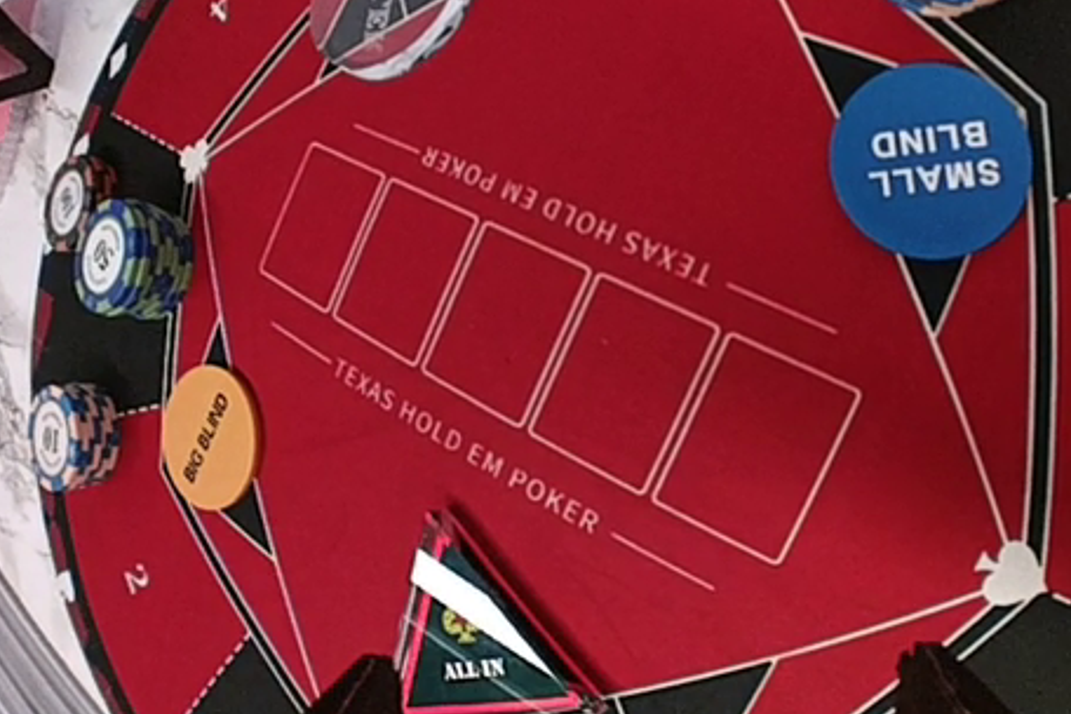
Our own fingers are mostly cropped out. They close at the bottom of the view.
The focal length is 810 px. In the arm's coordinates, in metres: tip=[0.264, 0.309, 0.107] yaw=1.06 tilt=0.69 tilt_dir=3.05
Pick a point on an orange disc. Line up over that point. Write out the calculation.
Orange disc: at (210, 423)
Going straight down, the gripper lands at: (776, 569)
Error right in the image ≈ -0.183 m
Error up in the image ≈ 0.032 m
Image right, in the arm's axes = (cos(yaw), sin(yaw)) = (cos(1.06), sin(1.06)) = (0.489, 0.872)
Image up, in the arm's axes = (-sin(yaw), cos(yaw)) = (-0.872, 0.489)
Move = error right * image right + error up * image up = -0.183 * (0.489, 0.872) + 0.032 * (-0.872, 0.489) = (-0.117, -0.144) m
Target = tip + move = (0.264, 0.309) + (-0.117, -0.144) = (0.147, 0.165) m
Distance to move = sqrt((-0.117)^2 + (-0.144)^2) = 0.186 m
Lined up before the move (within 0.02 m)? 0.186 >= 0.02, so no
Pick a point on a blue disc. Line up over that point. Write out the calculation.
Blue disc: at (931, 153)
Going straight down, the gripper lands at: (776, 569)
Error right in the image ≈ 0.040 m
Error up in the image ≈ 0.096 m
Image right, in the arm's axes = (cos(yaw), sin(yaw)) = (cos(1.06), sin(1.06)) = (0.489, 0.872)
Image up, in the arm's axes = (-sin(yaw), cos(yaw)) = (-0.872, 0.489)
Move = error right * image right + error up * image up = 0.040 * (0.489, 0.872) + 0.096 * (-0.872, 0.489) = (-0.064, 0.082) m
Target = tip + move = (0.264, 0.309) + (-0.064, 0.082) = (0.200, 0.391) m
Distance to move = sqrt((-0.064)^2 + 0.082^2) = 0.104 m
Lined up before the move (within 0.02 m)? 0.104 >= 0.02, so no
